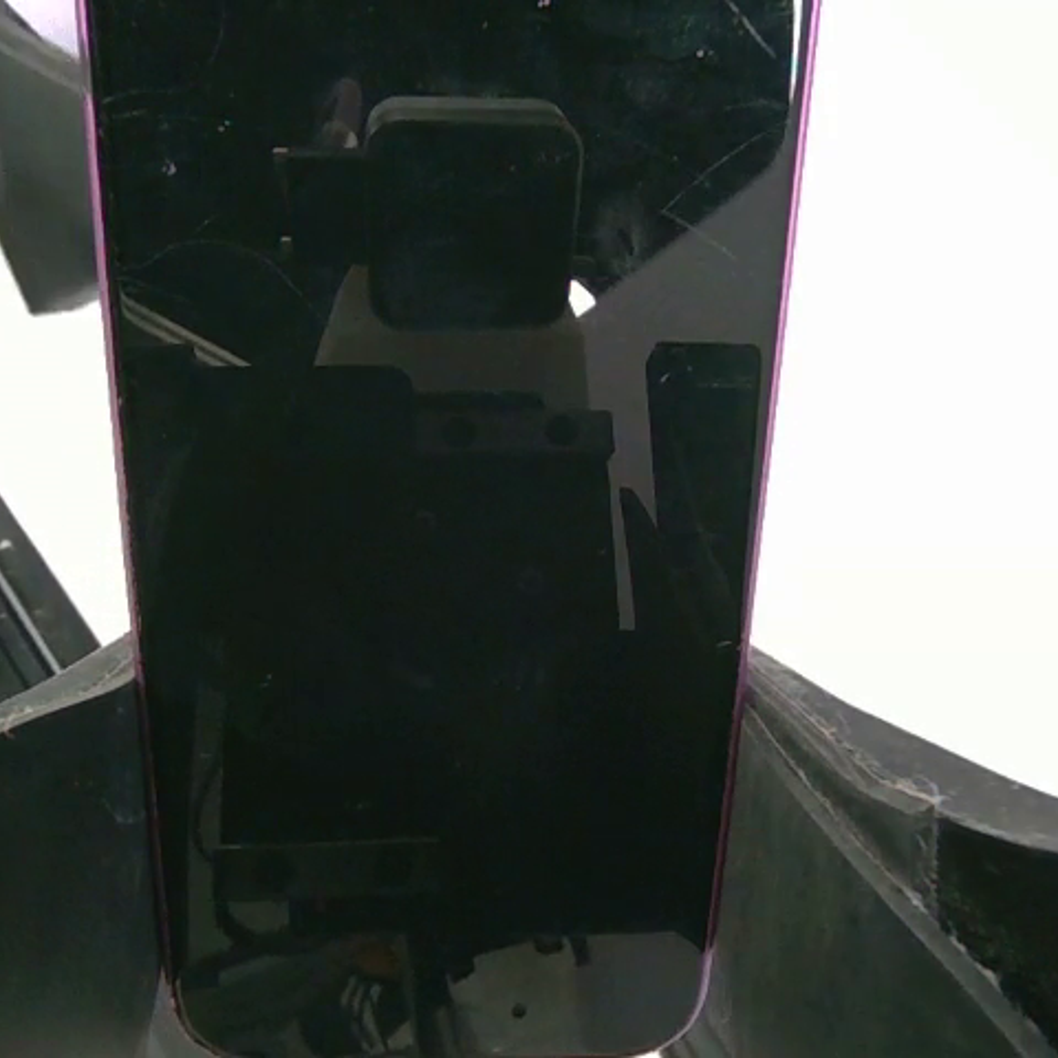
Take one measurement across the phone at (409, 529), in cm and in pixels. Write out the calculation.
Physical size ≈ 6.6 cm
Edges: (126, 529), (750, 529)
Apparent size = 750 − 126 = 624 px
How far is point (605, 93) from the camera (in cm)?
8.8
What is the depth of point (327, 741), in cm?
10.6
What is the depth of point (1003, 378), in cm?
42.4
